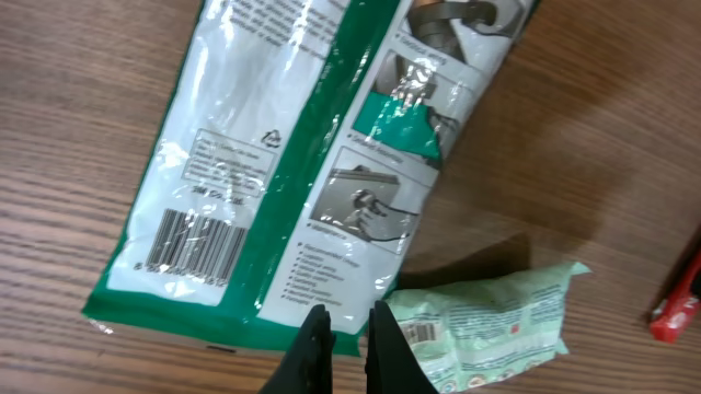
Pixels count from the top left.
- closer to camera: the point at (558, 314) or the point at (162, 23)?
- The point at (162, 23).
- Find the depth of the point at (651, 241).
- 245 millimeters.
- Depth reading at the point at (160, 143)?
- 147 millimeters.
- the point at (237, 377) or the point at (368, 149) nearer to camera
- The point at (368, 149).
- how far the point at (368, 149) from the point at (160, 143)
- 89 millimeters.
